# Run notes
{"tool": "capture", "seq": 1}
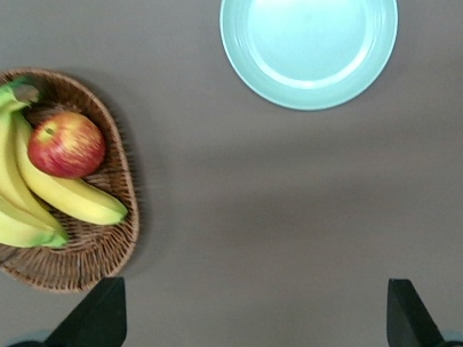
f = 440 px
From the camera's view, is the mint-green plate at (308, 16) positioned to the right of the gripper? yes
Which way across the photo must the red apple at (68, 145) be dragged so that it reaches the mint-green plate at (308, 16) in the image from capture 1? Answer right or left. right
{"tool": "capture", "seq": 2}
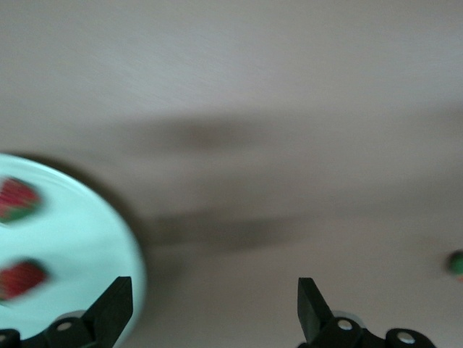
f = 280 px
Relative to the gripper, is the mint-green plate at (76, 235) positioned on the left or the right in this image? left
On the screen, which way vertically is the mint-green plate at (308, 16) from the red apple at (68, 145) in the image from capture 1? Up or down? up
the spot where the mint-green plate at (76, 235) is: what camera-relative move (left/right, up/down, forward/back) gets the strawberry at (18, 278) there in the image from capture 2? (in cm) 3.8cm to the right, 3.1cm up and 1.4cm forward
